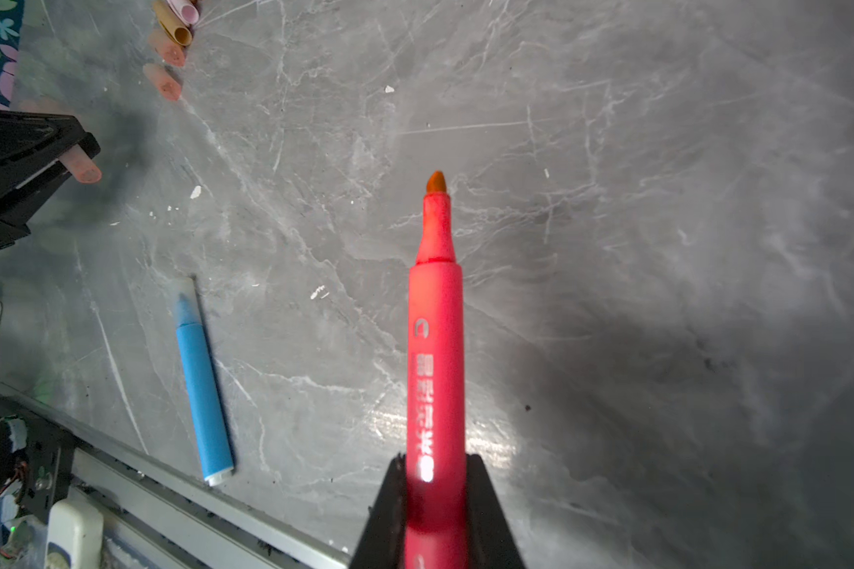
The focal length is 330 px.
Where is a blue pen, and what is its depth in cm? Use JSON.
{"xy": [189, 330], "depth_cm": 22.5}
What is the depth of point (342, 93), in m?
0.20
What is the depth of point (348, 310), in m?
0.18
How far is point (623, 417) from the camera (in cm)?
12.2
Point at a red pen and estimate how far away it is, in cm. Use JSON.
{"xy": [435, 535], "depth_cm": 6.7}
